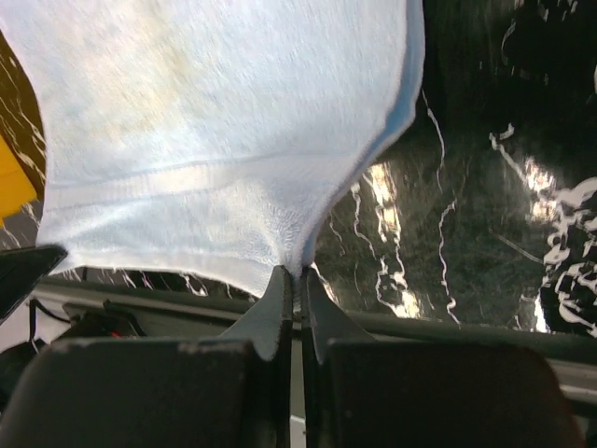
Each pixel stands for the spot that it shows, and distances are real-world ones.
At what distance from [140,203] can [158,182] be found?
27 millimetres

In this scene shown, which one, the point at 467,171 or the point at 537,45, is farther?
the point at 467,171

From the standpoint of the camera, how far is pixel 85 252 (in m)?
0.321

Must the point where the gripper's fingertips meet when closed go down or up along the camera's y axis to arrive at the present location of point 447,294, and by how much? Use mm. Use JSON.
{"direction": "down", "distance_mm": 23}

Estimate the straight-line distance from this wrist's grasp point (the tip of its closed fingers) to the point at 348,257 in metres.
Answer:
0.111

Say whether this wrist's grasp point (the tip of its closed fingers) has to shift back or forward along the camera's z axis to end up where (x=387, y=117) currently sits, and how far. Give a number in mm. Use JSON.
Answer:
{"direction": "forward", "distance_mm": 39}

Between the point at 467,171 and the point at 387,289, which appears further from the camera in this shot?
the point at 387,289

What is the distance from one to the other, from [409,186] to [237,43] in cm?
12.8

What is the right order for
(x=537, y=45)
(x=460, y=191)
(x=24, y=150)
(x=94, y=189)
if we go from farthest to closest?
(x=24, y=150), (x=94, y=189), (x=460, y=191), (x=537, y=45)

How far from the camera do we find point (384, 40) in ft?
0.565

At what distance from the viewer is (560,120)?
0.157m

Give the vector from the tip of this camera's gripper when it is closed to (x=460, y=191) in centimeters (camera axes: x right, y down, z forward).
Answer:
(8.6, -3.9, 4.5)

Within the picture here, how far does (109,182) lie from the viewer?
1.016 feet

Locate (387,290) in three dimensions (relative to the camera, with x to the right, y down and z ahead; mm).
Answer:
(59, 43, 254)

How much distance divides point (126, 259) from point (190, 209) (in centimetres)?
9.0

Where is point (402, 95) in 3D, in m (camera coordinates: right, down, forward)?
(0.050, -0.066, 0.181)

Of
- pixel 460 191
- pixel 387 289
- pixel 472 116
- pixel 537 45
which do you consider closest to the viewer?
pixel 537 45

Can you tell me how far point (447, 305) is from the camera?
0.773 feet

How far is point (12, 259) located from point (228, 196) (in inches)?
7.98

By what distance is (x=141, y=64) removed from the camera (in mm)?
251

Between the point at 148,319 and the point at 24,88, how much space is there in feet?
0.953

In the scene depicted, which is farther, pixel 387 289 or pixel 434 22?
pixel 387 289

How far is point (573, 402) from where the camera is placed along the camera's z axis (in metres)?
0.225

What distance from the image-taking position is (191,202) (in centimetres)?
27.5

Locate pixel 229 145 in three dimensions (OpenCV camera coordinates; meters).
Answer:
(-0.048, -0.055, 0.243)

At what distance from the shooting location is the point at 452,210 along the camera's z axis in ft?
0.662

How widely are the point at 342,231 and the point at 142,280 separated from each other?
0.286 metres
